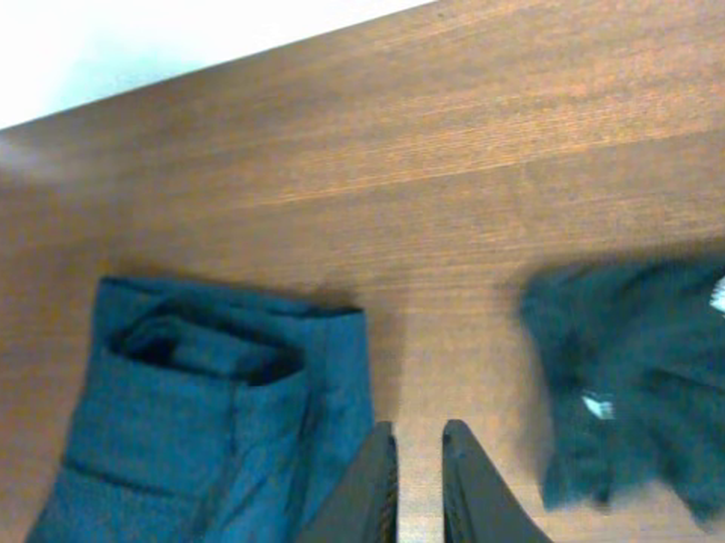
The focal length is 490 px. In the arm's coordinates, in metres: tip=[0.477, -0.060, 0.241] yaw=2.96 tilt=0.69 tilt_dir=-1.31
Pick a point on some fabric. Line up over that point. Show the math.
Fabric: pixel (222, 421)
Spot straight below the gripper: (546, 380)
Error right in the image ≈ -0.227 m
Error up in the image ≈ -0.035 m
Image right, in the arm's axes = (cos(yaw), sin(yaw)) = (cos(2.96), sin(2.96)) = (-0.984, 0.181)
Image up, in the arm's axes = (-sin(yaw), cos(yaw)) = (-0.181, -0.984)
Move = error right × image right + error up × image up = -0.227 × (-0.984, 0.181) + (-0.035) × (-0.181, -0.984) = (0.230, -0.007) m
Goal = tip + move = (0.477, -0.060) + (0.230, -0.007) = (0.707, -0.067) m
Distance to move = √(0.230² + (-0.007)²) = 0.230 m
Lined up before moving (within 0.02 m)? 0.230 ≥ 0.02, so no
